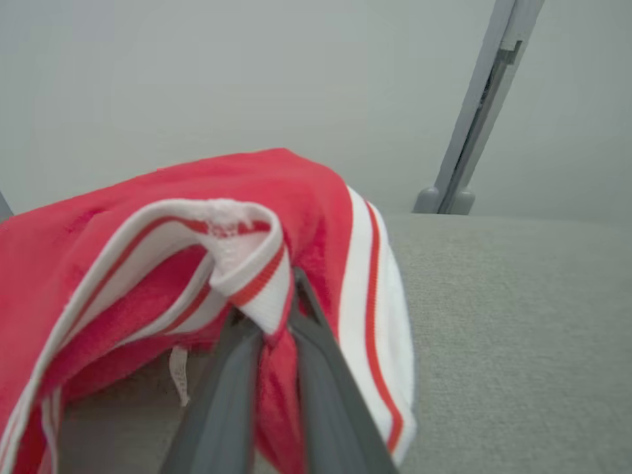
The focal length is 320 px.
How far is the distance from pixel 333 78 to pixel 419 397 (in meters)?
0.512

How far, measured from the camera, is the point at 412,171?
2.170ft

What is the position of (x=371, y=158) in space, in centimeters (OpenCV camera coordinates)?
(10.4, -15.0, 64.2)

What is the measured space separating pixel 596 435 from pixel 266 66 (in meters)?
0.575

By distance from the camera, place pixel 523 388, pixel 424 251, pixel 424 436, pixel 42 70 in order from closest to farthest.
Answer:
pixel 424 436, pixel 523 388, pixel 424 251, pixel 42 70

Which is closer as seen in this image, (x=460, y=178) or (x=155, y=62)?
(x=155, y=62)

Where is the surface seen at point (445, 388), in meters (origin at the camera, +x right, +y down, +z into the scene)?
(0.073, 0.086, 0.187)

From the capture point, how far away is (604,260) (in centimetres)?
31.0

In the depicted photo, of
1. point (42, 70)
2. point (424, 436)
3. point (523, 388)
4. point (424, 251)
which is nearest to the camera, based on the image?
point (424, 436)

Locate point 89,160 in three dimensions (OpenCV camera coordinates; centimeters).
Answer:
(-46.2, -15.8, 61.7)

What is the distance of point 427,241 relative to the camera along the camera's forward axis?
0.316 metres

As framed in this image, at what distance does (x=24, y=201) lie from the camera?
26.30 inches

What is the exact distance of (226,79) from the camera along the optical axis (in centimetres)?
54.3

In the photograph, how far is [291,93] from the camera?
1.844 ft

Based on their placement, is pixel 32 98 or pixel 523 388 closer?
pixel 523 388

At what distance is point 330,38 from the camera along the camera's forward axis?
0.516m

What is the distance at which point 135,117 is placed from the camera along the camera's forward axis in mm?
571

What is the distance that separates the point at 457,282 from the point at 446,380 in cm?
9.4

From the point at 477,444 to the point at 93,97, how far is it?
70.9cm

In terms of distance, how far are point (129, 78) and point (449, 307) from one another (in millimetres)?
602

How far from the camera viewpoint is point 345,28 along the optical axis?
509mm

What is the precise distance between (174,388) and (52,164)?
692 millimetres

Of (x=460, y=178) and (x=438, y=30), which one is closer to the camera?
(x=438, y=30)
